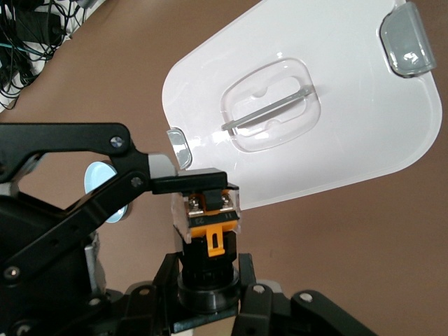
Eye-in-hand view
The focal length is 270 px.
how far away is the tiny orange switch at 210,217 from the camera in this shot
approx. 0.12 m
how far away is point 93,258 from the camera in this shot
approx. 0.11 m
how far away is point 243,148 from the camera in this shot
approx. 0.37 m
